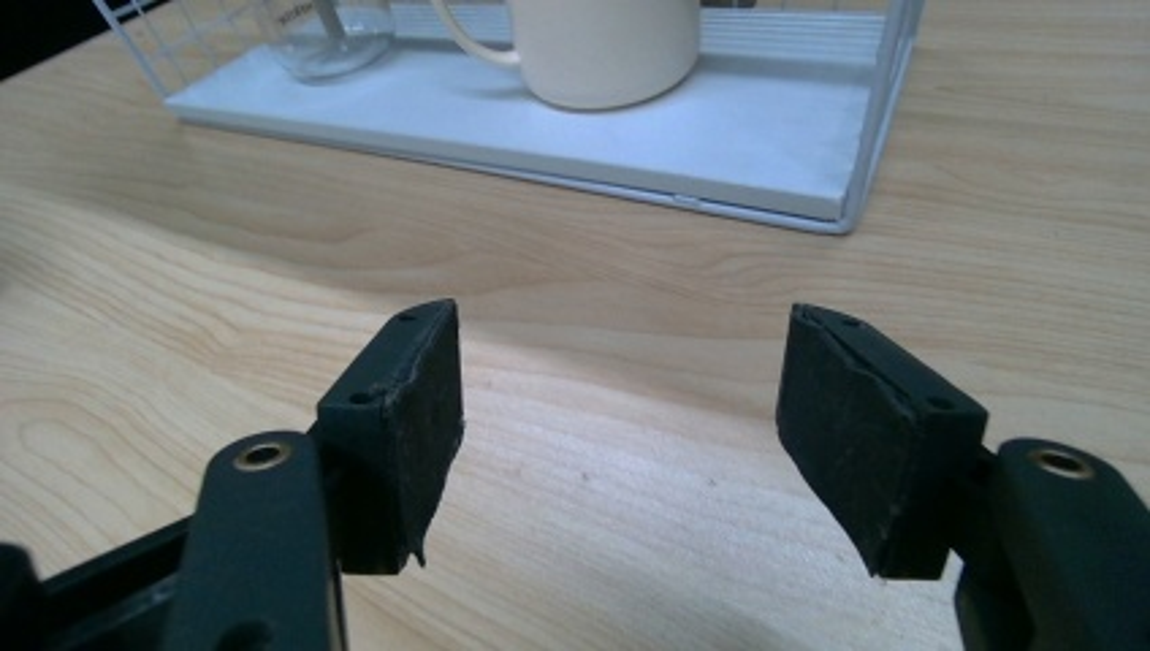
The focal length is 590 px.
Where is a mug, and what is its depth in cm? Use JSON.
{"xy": [600, 52], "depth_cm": 23.7}
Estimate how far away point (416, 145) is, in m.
0.275
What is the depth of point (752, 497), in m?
0.150
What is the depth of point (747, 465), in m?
0.156
